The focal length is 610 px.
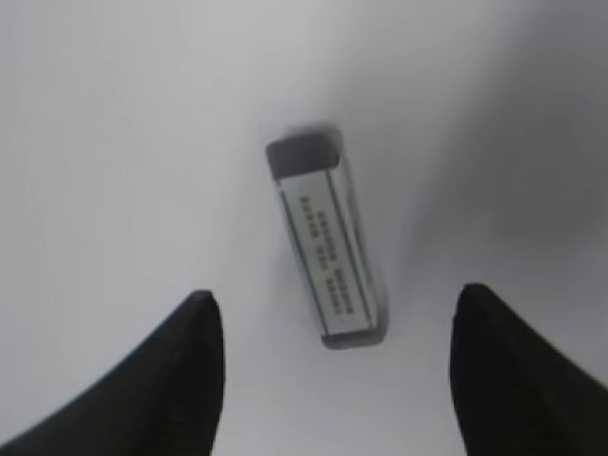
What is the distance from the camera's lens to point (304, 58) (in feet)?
0.45

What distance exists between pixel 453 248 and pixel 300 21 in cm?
6.6

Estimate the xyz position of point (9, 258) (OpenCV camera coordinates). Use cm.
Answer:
(-7.9, 0.8, 17.2)

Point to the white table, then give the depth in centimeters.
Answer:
(93, 93), 14.9 centimeters

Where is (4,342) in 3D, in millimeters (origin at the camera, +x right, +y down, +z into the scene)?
(-85, 33, 185)

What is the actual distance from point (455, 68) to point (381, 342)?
7.6 cm

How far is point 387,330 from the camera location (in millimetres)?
166

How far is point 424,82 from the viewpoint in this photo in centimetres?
13.7

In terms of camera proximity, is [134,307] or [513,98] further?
[134,307]

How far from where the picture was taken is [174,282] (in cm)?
16.9

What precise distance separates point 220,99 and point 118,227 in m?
0.04

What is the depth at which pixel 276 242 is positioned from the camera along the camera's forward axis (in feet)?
0.52

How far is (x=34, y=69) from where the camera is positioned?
0.15m

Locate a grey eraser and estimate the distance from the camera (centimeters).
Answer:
(324, 243), 14.6 centimeters

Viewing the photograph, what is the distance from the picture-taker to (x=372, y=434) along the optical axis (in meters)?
0.18

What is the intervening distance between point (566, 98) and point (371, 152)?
0.04 metres

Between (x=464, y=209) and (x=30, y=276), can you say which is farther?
(x=30, y=276)

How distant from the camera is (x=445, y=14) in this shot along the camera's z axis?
13.0 cm
